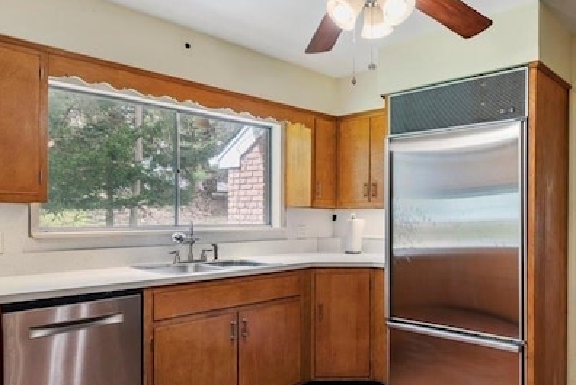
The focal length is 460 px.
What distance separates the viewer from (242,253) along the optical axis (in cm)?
346

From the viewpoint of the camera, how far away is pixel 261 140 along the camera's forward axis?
12.4ft

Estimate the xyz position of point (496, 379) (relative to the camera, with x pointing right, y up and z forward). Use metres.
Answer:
(1.18, -1.06, 2.47)

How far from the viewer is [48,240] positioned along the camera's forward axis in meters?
2.53

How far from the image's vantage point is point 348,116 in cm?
396

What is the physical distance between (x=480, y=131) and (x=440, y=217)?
549 millimetres

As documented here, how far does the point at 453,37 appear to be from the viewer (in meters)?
2.75

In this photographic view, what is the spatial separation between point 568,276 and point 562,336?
1.23 ft

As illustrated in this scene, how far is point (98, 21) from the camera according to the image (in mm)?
2695

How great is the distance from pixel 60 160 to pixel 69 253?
1.75 feet

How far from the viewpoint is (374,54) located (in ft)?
11.0

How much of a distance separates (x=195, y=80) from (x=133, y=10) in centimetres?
54

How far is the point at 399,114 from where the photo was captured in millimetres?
2998

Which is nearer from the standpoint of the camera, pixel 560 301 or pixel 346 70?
pixel 560 301

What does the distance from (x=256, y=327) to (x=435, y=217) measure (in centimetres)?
130

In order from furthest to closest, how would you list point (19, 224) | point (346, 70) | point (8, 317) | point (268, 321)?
1. point (346, 70)
2. point (268, 321)
3. point (19, 224)
4. point (8, 317)

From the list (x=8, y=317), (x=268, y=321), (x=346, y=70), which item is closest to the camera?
(x=8, y=317)

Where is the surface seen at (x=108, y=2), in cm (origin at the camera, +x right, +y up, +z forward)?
(-102, 108, 273)

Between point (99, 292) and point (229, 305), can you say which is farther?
point (229, 305)

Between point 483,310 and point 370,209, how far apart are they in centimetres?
148

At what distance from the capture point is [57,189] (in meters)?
2.66

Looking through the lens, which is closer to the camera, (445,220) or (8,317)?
(8,317)

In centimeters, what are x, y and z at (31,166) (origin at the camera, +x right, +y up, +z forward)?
(-127, 12, 235)
